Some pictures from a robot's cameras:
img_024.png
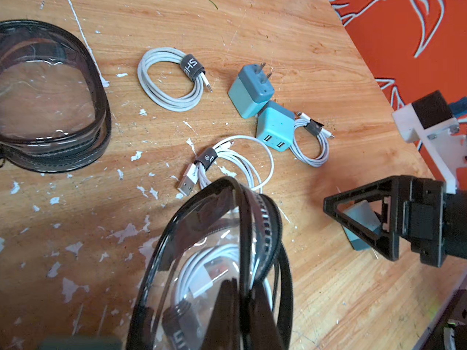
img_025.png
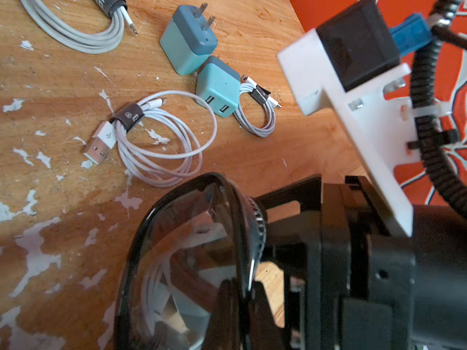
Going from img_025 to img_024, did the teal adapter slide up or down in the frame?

Down

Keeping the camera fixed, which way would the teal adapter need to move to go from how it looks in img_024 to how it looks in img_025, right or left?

Left

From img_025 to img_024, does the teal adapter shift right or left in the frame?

Right

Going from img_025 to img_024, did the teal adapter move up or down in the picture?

Down

